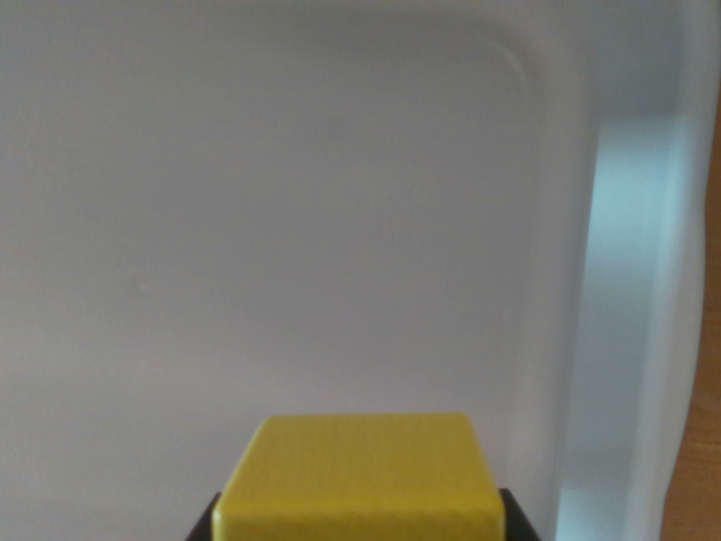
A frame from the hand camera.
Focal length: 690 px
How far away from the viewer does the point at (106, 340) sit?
44.1 cm

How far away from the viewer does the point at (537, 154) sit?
41.5 cm

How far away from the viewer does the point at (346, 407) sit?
44.1 cm

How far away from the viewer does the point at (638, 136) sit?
36.4 cm

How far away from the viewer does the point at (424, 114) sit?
41.4 cm

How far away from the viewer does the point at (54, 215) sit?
43.2 cm

